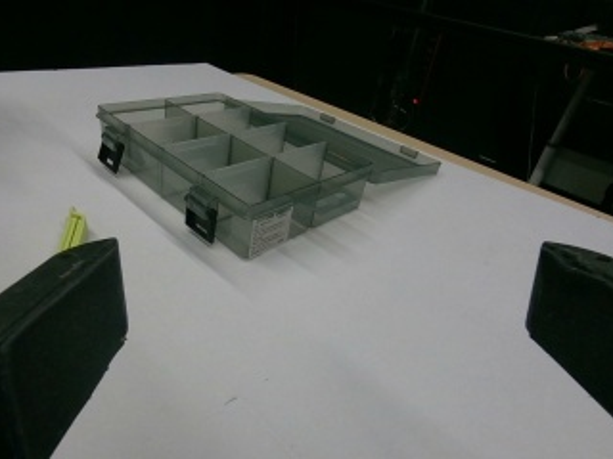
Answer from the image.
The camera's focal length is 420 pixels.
Estimate the distance between the camera and the spot at pixel x=500, y=354. Use a full sentence.
From where the picture was taken, the spot at pixel x=500, y=354 is about 23.2 cm away.
Is the spot at pixel x=179, y=44 more than 130 cm from where the picture was taken? Reply YES or NO.
NO.
How much distance separates the camera from the spot at pixel x=389, y=324? Use a full sentence.
The spot at pixel x=389, y=324 appears at a camera distance of 23.8 cm.
i need the depth for the spot at pixel x=4, y=79
Use a full sentence.
The spot at pixel x=4, y=79 sits 47.6 cm from the camera.
Depth of the spot at pixel x=512, y=417 from the viewer? Use a full sentence.
In camera coordinates, the spot at pixel x=512, y=417 has a depth of 19.9 cm.
What distance separates the spot at pixel x=376, y=190 from the camera? Use a full sentence.
Relative to the camera, the spot at pixel x=376, y=190 sits at a depth of 38.3 cm.
Give me the depth of the spot at pixel x=412, y=184. Use a full sentence.
The distance from the camera to the spot at pixel x=412, y=184 comes out to 40.7 cm.
What's the distance between the spot at pixel x=512, y=417 and the spot at pixel x=412, y=184? Reply in plain English.
Straight-line distance, the spot at pixel x=512, y=417 to the spot at pixel x=412, y=184: 24.7 cm.
